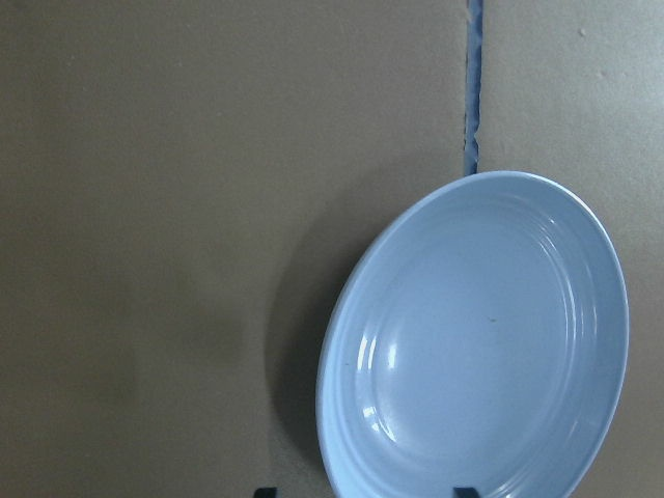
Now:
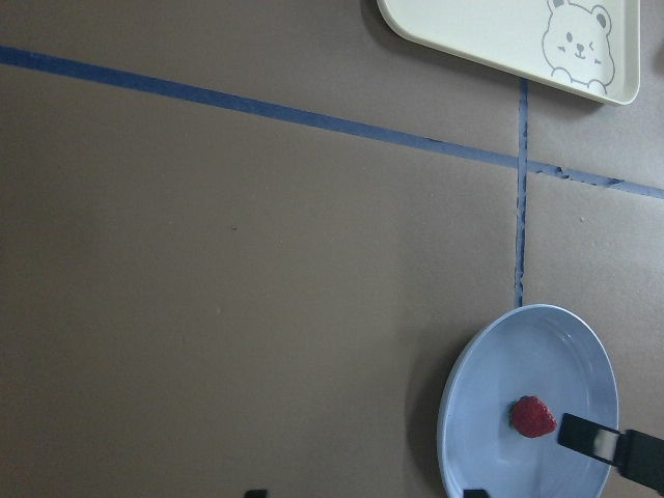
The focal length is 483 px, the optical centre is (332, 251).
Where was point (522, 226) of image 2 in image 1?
[477, 41]
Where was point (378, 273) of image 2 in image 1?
[191, 125]
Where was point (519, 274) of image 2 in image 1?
[471, 125]
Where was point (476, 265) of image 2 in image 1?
[392, 109]
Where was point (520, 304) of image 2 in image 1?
[474, 176]
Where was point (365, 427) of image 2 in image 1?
[191, 396]
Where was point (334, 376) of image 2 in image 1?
[115, 316]
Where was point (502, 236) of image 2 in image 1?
[440, 57]
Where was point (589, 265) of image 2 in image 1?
[592, 109]
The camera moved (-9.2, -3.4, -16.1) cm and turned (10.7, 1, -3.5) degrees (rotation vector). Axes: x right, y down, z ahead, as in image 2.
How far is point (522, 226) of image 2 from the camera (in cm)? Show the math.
Same point in image 1: (477, 41)
Lens distortion: small
Without the rotation = (477, 41) rotated by (-10.7, -1, 3.5) degrees = (469, 150)
Parallax in y = 150 - 226 = -76 px
Pixels from centre = 150 - 251 = -101 px
Depth = (focal length * move down - pixels from centre * move ahead) / parallax = (483 * (-3.4) - (-101) * (-16.1)) / (-76) = (-1642.2 - 1626.1) / (-76) = -3268.3 / (-76) = 43.0 cm
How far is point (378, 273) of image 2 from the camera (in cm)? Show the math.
Same point in image 1: (191, 125)
Lens distortion: small
Without the rotation = (191, 125) rotated by (-10.7, -1, 3.5) degrees = (191, 209)
Parallax in x = 191 - 378 = -187 px
Pixels from centre = 191 - 332 = -141 px
Depth = (focal length * move right - pixels from centre * move ahead) / parallax = (483 * (-9.2) - (-141) * (-16.1)) / (-187) = (-4443.6 - 2270.1) / (-187) = -6713.7 / (-187) = 35.9 cm
